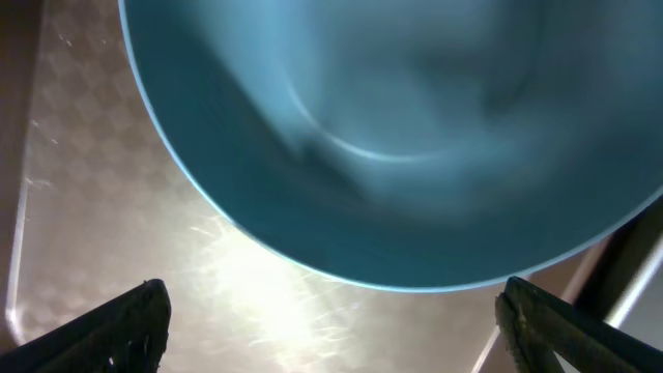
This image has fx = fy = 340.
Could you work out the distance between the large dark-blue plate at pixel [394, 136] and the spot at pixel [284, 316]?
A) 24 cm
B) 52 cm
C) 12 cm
C
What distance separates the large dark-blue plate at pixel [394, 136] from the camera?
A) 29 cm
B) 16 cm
B
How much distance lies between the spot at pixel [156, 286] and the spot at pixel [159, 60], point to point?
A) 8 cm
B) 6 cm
A
